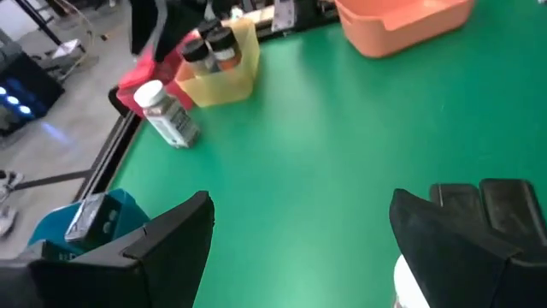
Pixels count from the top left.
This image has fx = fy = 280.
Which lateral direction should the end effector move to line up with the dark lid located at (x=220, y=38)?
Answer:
Left.
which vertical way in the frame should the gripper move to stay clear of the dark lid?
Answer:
Down.
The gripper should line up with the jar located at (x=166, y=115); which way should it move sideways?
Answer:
Left.
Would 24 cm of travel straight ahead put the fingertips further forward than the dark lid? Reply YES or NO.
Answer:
NO.
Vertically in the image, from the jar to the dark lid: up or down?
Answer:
Up.
